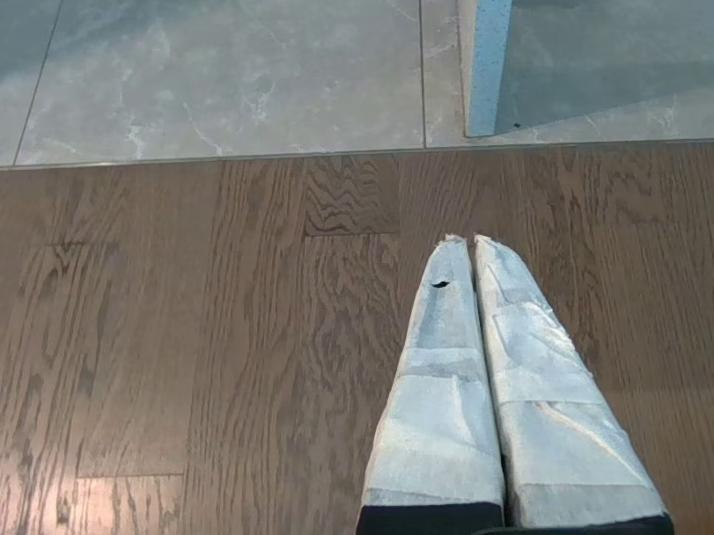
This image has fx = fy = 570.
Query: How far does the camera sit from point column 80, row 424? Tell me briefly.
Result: Depth: 0.729 meters.
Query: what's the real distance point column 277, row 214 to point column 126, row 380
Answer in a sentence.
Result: I get 0.288 meters.
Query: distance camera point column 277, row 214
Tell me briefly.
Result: Close to 0.816 meters.
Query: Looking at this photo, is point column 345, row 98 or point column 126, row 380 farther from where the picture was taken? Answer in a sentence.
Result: Point column 345, row 98 is the farther one.
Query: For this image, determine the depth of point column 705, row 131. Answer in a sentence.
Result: I'd estimate 0.788 meters.
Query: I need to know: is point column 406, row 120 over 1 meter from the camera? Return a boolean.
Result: false
